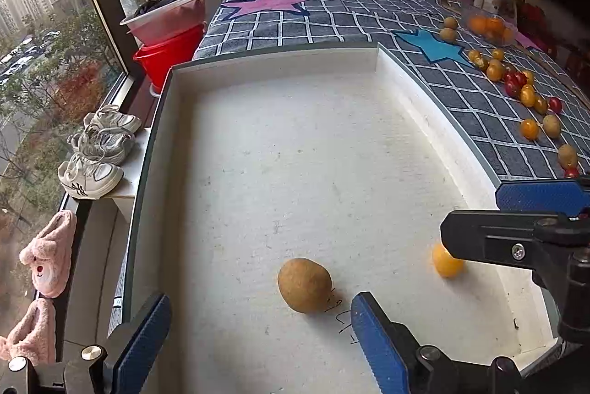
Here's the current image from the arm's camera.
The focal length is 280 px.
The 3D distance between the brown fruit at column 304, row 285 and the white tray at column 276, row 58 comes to 22 cm.
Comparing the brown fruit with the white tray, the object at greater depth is the white tray.
